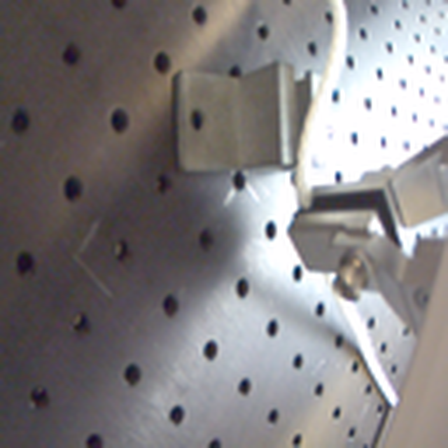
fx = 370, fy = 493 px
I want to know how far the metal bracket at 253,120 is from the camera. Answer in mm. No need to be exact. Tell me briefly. I'd estimate 141 mm.
